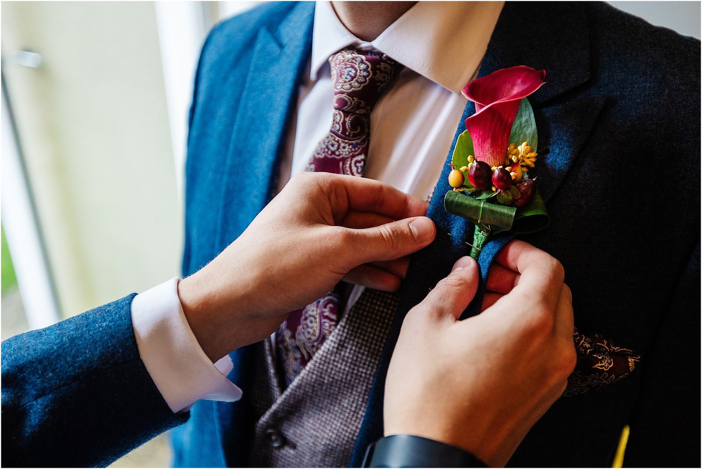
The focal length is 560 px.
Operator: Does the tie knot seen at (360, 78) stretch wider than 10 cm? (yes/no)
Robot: no
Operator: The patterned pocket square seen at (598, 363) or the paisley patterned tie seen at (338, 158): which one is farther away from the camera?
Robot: the paisley patterned tie
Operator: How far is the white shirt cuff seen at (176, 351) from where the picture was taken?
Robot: 36.9 cm
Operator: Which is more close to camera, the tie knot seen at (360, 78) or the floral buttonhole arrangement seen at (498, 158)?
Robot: the floral buttonhole arrangement
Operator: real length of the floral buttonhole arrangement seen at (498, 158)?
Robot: 11.7 cm
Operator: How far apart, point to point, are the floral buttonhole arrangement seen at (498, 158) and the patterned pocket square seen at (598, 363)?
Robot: 13.9 cm
